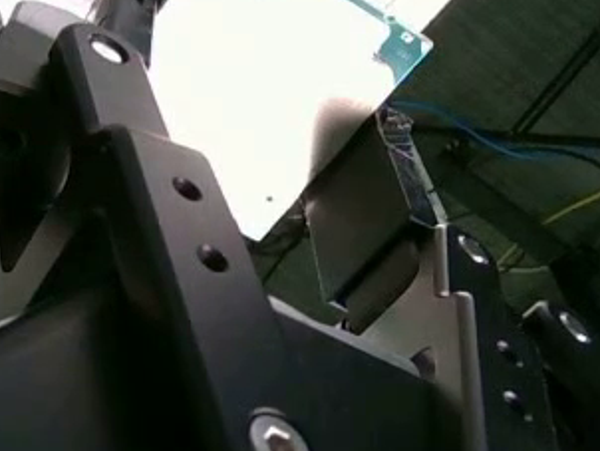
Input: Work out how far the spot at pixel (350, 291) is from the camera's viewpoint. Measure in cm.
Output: 15.0 centimeters.
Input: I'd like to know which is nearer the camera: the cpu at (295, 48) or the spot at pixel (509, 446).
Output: The spot at pixel (509, 446).
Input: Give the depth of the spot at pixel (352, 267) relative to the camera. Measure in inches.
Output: 5.8 inches.
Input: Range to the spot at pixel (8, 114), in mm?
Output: 107 millimeters.
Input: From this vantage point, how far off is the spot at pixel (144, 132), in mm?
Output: 100 millimeters.
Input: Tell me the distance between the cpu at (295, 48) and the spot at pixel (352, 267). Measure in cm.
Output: 4.3 centimeters.
